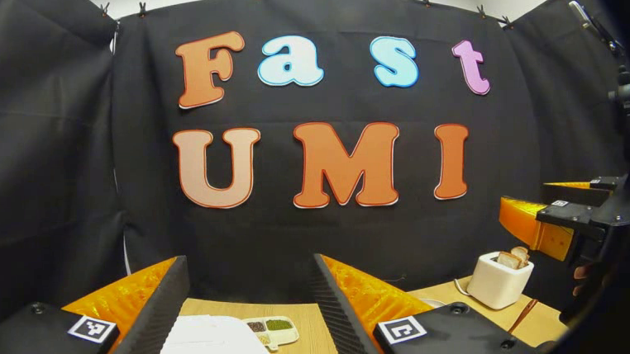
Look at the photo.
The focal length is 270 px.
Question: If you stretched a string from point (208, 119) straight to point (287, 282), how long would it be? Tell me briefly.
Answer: Roughly 0.732 metres in a straight line.

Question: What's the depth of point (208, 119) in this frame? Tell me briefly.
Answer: Approximately 0.862 metres.

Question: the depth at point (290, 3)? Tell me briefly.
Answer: Looks like 0.859 metres.

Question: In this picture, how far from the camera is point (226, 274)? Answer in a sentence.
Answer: It's about 0.895 metres away.

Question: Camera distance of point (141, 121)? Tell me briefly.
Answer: 0.855 metres or so.

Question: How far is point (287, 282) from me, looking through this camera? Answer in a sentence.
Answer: I'd estimate 0.887 metres.

